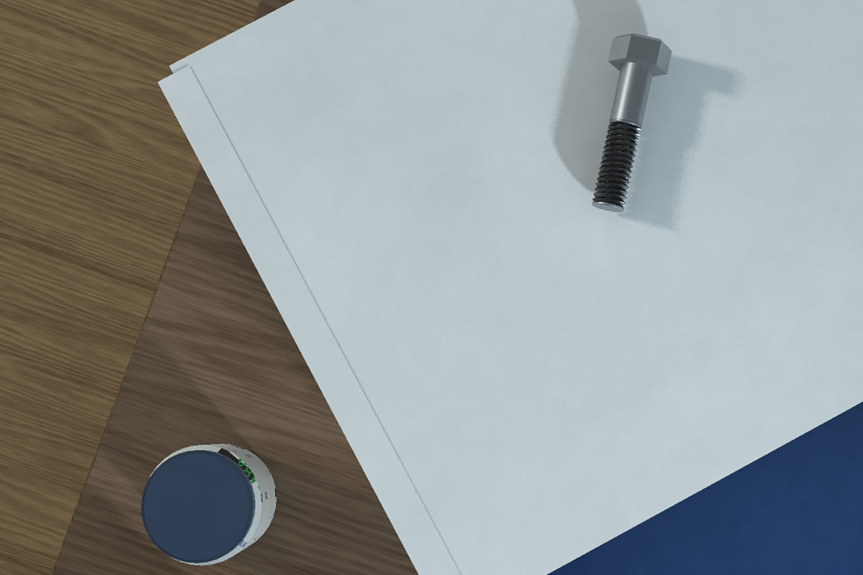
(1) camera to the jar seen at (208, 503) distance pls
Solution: About 0.851 m.
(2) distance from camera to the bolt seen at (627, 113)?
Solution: About 0.519 m.
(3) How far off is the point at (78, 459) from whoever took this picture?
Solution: About 1.762 m.
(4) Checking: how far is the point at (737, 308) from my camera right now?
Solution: About 0.528 m.
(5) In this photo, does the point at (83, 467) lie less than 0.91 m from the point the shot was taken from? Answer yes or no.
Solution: No.
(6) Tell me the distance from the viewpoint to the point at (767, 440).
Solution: About 0.523 m.
